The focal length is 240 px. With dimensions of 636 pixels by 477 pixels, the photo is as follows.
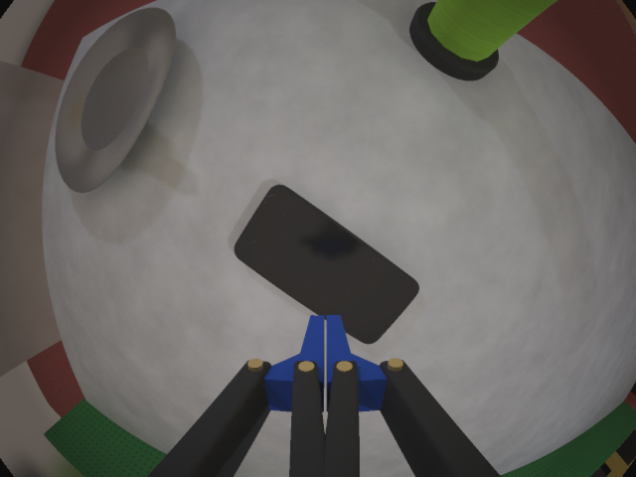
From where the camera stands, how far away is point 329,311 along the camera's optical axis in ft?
0.62

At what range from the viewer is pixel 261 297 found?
0.20 meters

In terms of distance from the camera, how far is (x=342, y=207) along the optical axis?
184mm

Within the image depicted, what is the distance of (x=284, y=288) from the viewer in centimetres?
18.8

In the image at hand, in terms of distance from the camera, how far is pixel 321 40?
0.16 m

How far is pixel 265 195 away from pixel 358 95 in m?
0.11

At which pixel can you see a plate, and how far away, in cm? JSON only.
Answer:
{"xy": [112, 96], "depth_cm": 17.6}

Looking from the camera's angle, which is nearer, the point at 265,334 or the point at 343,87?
the point at 343,87

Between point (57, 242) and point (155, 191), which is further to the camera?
point (57, 242)

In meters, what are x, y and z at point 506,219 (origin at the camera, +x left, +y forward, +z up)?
(-0.174, 0.175, 0.018)

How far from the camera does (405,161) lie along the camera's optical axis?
0.574 ft

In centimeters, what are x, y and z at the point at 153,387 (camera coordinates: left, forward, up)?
(22.9, 23.4, -20.7)

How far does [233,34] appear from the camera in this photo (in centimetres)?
16.5

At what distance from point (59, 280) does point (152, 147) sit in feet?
1.03

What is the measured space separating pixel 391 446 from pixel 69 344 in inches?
23.03

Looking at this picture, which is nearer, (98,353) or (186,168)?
(186,168)

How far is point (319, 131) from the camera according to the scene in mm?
176

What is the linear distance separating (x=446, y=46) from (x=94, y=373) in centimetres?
66.7

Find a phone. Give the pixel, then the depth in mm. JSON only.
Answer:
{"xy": [324, 264], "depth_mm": 183}
